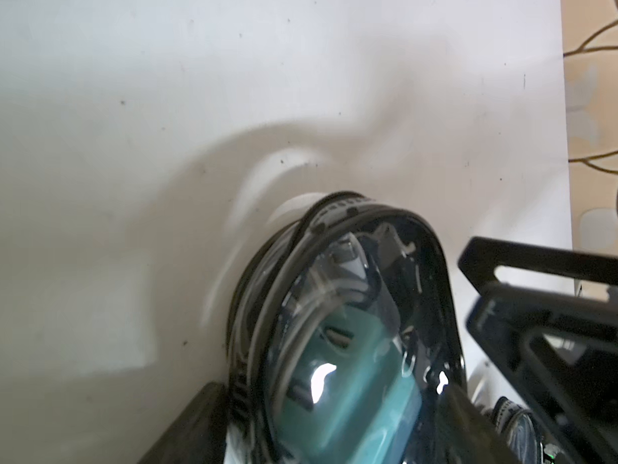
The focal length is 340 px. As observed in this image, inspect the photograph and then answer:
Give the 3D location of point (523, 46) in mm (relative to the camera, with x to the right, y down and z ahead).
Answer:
(190, -153, 275)

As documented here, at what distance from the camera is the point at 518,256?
12.3cm

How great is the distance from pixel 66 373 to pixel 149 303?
0.020m

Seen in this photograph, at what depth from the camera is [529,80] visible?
11.41 inches

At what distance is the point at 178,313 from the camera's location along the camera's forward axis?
0.301 ft

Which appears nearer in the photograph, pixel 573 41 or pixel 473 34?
pixel 473 34

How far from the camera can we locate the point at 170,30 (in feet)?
0.268

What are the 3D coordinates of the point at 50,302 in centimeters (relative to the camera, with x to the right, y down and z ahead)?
(-5.3, 1.3, 7.4)

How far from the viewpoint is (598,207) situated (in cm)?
46.4

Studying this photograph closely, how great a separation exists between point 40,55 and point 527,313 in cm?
13.8

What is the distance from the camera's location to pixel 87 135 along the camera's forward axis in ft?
0.242

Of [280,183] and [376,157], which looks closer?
[280,183]

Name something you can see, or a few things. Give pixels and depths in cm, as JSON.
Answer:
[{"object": "teal adapter", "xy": [347, 411], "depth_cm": 10.2}]

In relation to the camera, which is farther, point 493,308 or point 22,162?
point 493,308

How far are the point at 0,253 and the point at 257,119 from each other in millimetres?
64

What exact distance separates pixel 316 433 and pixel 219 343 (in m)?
0.037

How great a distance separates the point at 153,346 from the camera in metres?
0.088

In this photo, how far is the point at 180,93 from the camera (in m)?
0.085
